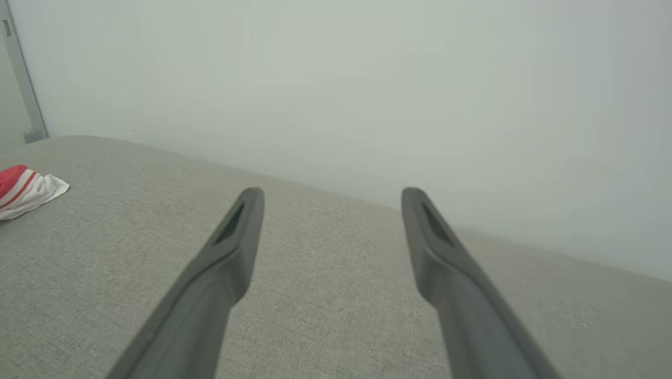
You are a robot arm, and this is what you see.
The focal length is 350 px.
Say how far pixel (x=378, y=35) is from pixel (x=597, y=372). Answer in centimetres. ~48.2 cm.
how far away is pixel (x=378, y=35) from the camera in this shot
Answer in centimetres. ~52.9 cm.
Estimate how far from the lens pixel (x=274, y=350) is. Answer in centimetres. ~27.2 cm.
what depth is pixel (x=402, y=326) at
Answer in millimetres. ~302 mm.
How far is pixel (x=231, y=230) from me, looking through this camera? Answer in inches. ~3.6 in.
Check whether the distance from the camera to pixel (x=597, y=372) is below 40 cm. Yes.
